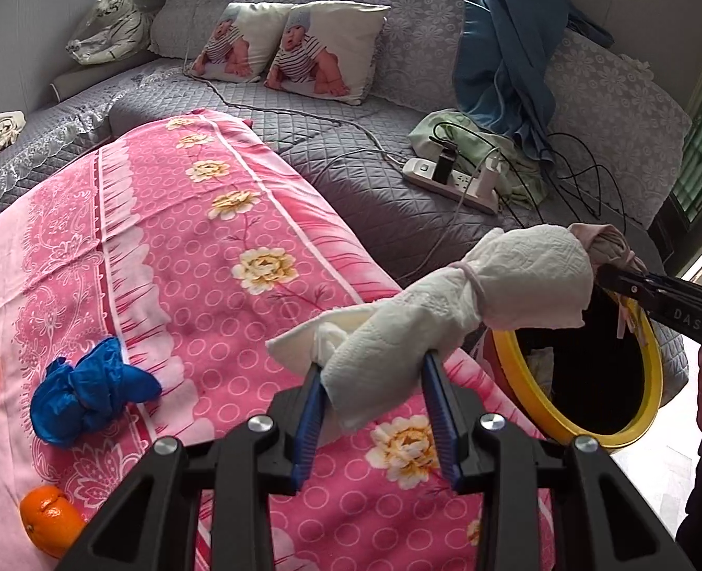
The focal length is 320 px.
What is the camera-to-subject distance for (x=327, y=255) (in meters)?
0.272

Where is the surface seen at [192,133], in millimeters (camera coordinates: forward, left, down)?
(384, 231, -216)

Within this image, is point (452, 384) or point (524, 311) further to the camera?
point (524, 311)

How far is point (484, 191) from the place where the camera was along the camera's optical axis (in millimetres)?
547

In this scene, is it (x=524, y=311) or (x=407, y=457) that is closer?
(x=524, y=311)

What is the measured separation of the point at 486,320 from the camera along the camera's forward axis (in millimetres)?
133

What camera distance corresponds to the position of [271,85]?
927 millimetres

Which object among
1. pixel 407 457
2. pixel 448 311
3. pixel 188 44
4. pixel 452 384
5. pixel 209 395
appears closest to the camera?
pixel 452 384

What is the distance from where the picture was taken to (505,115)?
2.148 feet

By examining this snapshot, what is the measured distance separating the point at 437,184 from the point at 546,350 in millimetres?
353

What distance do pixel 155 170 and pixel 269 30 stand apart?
995mm

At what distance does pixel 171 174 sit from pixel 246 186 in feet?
0.341

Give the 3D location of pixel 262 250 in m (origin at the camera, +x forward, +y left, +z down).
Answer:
(0.262, 0.075, -0.029)

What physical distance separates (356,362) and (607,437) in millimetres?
295

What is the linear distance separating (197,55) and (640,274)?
1.871 meters

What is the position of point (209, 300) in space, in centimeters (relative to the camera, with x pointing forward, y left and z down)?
(23.2, 11.0, 1.2)

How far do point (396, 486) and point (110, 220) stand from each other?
1.183 feet

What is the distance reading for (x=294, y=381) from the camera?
0.645 ft

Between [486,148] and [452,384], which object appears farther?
[486,148]

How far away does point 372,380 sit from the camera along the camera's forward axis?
0.108 metres

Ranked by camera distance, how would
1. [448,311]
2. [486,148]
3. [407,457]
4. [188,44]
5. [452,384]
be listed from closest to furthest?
1. [452,384]
2. [448,311]
3. [407,457]
4. [486,148]
5. [188,44]

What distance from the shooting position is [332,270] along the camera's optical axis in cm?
26.0

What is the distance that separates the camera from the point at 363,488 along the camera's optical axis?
0.517 ft
